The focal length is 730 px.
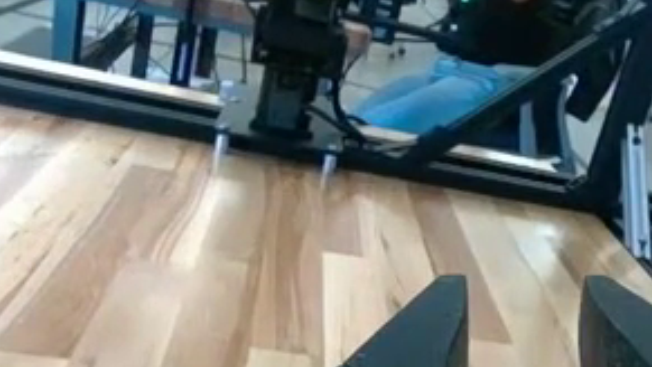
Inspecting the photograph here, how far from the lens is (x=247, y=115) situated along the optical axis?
31.02 inches

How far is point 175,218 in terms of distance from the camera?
1.917 feet

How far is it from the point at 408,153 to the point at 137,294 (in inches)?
14.69

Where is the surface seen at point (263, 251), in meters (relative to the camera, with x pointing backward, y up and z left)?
(-0.557, -0.051, 0.043)

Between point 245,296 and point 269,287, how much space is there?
0.023 m

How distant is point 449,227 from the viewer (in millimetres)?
674

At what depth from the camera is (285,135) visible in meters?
0.760

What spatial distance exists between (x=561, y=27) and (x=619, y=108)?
143.3cm

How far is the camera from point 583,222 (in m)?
0.762

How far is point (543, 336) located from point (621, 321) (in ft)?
1.488

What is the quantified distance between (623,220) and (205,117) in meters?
0.452

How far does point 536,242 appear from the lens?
677 millimetres

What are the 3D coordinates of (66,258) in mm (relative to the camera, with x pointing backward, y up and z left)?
(-501, -48, 161)

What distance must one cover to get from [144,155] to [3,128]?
118mm

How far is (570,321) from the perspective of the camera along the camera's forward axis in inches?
21.17

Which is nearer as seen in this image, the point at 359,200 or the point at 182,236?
the point at 182,236

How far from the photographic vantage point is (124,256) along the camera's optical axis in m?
0.518

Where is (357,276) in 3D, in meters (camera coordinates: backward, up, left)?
(-0.548, -0.069, -0.025)

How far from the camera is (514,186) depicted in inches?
30.94
